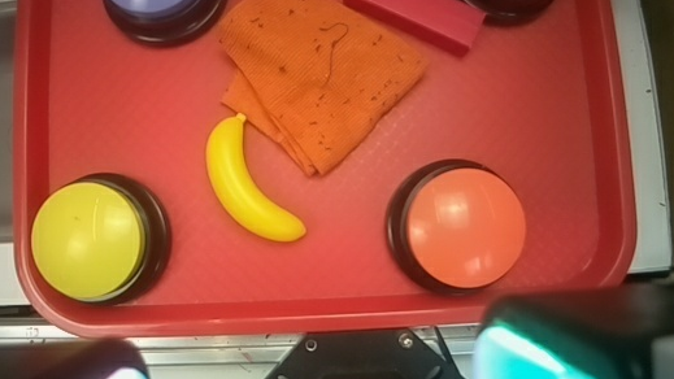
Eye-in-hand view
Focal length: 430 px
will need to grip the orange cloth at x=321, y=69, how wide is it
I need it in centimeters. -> 11.1
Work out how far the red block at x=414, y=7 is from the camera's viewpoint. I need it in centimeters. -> 27.0
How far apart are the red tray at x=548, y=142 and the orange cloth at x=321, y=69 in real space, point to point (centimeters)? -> 16.3
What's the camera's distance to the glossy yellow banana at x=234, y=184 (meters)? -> 0.256
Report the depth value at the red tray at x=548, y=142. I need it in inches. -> 11.3
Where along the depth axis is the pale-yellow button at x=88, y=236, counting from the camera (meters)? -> 0.244
